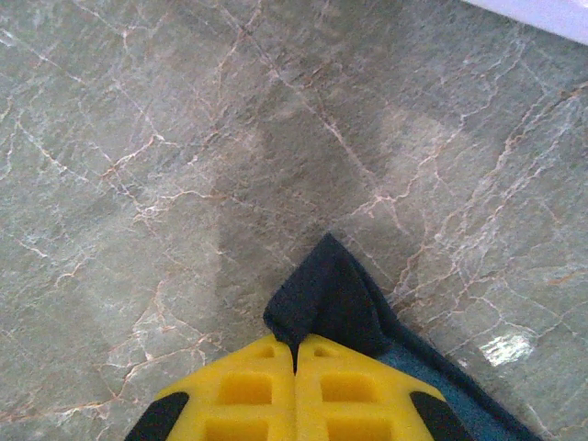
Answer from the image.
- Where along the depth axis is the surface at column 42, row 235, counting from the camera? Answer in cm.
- 9.2 centimeters.
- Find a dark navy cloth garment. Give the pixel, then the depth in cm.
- column 331, row 298, 8.9 centimeters
